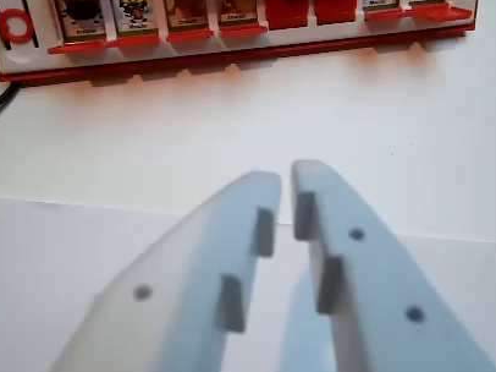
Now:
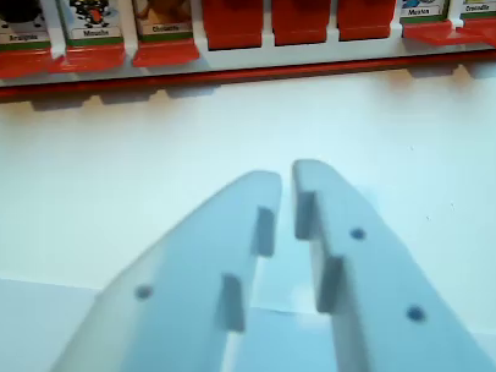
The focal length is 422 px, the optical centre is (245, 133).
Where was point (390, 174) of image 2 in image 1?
[363, 123]
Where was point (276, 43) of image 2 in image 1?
[270, 28]
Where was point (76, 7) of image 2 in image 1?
[124, 8]
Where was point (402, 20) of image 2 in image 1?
[364, 8]
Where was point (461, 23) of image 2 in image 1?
[409, 8]
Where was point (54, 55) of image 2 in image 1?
[108, 42]
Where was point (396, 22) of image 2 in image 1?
[359, 9]
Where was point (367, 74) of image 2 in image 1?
[342, 51]
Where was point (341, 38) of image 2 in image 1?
[318, 23]
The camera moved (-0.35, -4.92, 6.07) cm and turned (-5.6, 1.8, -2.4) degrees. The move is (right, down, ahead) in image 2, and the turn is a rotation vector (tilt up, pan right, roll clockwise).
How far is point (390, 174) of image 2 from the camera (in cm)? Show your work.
Match in image 1: (363, 123)
Lens distortion: small
With the camera's turn undone = (363, 123) rotated by (5.6, -1.8, 2.4) degrees = (351, 86)
Parallax in y = 86 − 174 = -88 px
Pixels from centre = 86 − 133 = -47 px
Depth = (focal length × move down − pixels from centre × move ahead) ÷ parallax = (422 × (-4.92) − (-47) × 6.07) ÷ (-88) = (-2076.24 − (-285.29)) ÷ (-88) = -1790.95 ÷ (-88) = 20.4 cm
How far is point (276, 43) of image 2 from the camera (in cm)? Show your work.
Match in image 1: (270, 28)
Lens distortion: small
With the camera's turn undone = (270, 28) rotated by (5.6, -1.8, 2.4) degrees = (263, -16)
Parallax in y = -16 − 43 = -59 px
Pixels from centre = -16 − 133 = -149 px
Depth = (focal length × move down − pixels from centre × move ahead) ÷ parallax = (422 × (-4.92) − (-149) × 6.07) ÷ (-59) = (-2076.24 − (-904.43)) ÷ (-59) = -1171.81 ÷ (-59) = 19.9 cm
